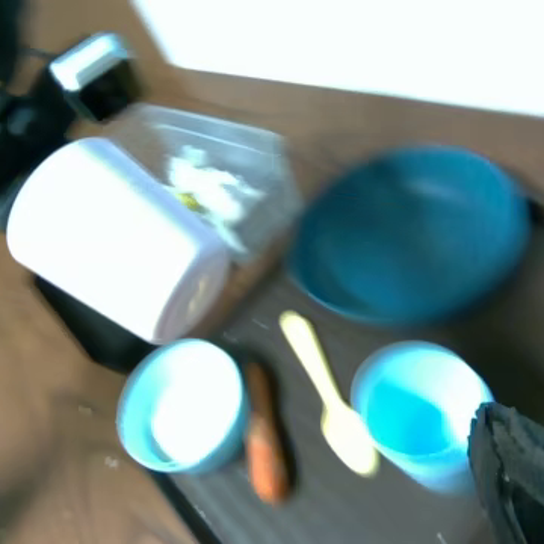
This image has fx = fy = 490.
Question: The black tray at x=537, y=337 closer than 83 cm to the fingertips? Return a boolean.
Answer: true

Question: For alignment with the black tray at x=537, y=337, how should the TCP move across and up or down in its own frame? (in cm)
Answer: right by 24.1 cm, then down by 13.0 cm

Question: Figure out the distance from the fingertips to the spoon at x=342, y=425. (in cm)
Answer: roughly 33.0 cm

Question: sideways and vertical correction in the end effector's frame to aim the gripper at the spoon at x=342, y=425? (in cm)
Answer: right by 9.8 cm, then down by 20.7 cm

